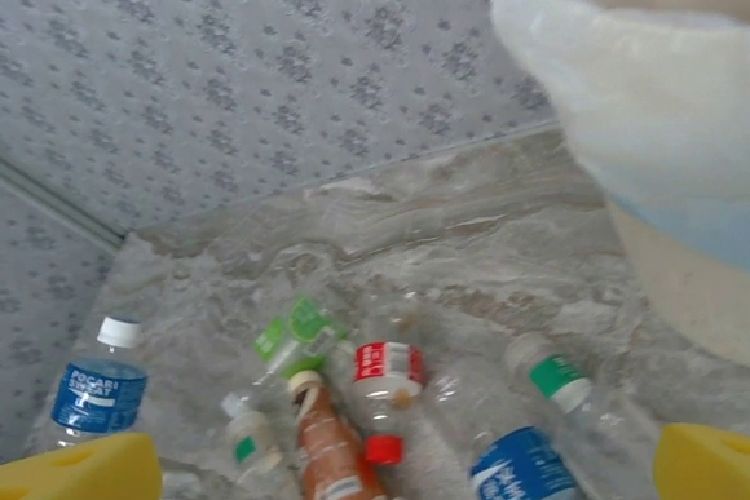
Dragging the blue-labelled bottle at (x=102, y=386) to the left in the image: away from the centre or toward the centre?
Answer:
away from the centre
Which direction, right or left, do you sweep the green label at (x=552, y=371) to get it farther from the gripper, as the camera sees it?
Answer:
right
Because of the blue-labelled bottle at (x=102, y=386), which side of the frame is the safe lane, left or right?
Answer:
right
